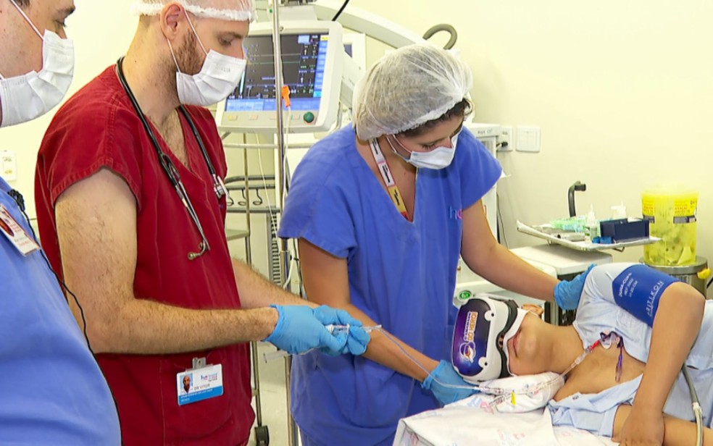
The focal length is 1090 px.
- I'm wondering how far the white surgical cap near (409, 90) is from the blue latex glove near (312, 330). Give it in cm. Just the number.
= 61
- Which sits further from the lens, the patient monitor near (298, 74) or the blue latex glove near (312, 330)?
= patient monitor
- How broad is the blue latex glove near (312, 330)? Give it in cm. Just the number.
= 9
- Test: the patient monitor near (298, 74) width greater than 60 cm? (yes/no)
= no
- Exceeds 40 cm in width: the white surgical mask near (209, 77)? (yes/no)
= no
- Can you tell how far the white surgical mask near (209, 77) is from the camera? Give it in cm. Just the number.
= 226
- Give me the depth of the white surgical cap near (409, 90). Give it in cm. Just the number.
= 250
